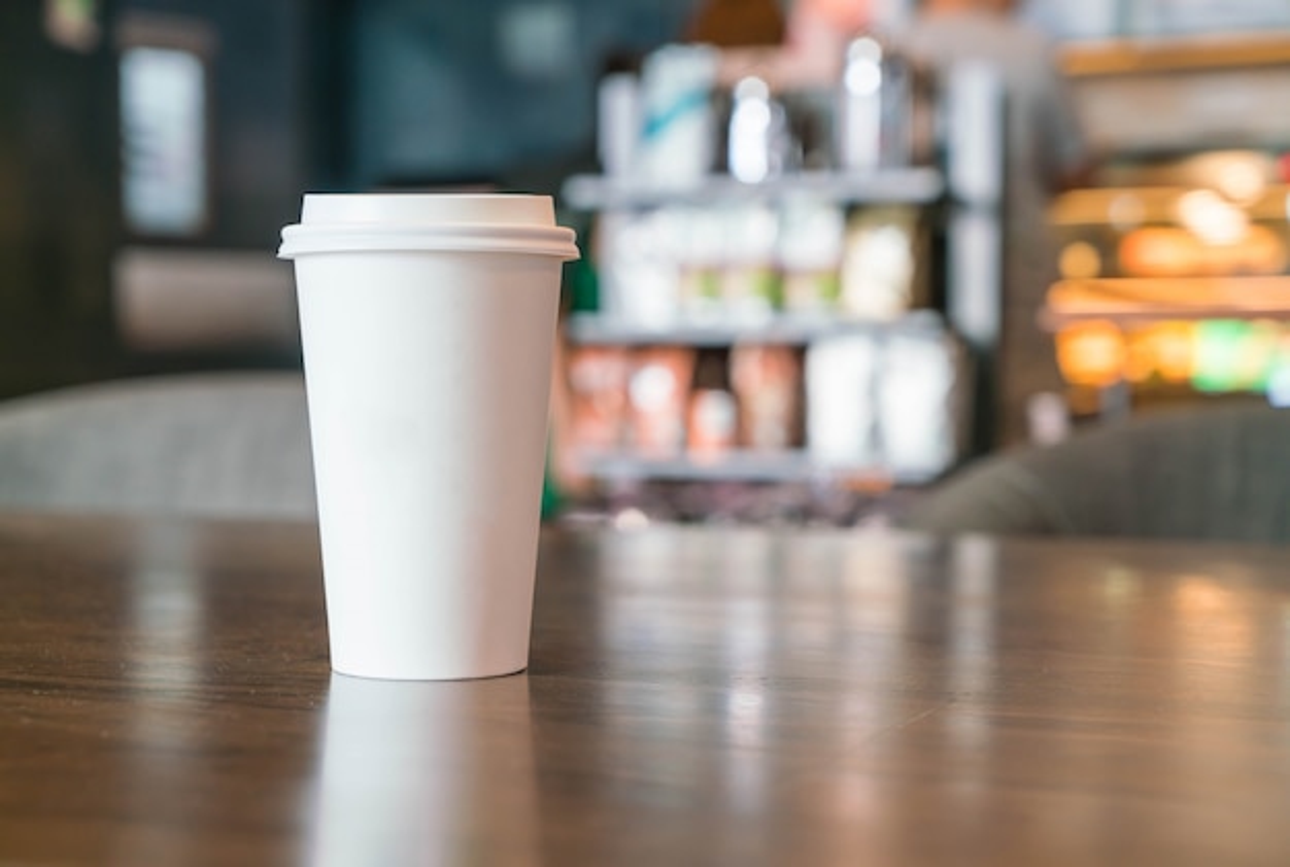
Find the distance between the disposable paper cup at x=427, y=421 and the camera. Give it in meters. 0.886 m, roughly.
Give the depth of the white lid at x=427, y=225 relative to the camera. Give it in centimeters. It's roughly 87.1 cm from the lens.
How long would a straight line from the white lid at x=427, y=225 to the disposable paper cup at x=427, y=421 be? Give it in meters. approx 0.065 m
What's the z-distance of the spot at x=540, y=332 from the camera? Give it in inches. It's 35.5 in away.
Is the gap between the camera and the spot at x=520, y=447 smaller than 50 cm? no
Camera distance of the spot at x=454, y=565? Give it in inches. 35.0 in or so.
